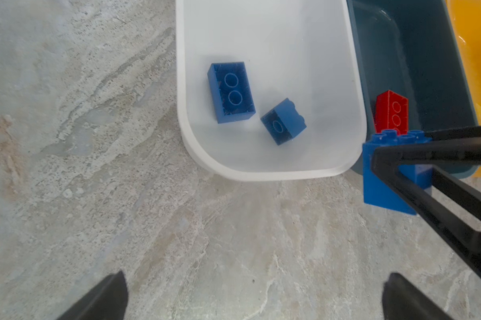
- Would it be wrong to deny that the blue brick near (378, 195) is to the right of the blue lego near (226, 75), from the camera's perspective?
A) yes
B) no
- A) yes
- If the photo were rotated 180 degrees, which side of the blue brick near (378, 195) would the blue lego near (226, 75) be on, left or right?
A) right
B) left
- A) right
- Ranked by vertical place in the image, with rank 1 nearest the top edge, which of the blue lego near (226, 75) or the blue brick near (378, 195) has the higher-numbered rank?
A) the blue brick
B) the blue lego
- A) the blue brick
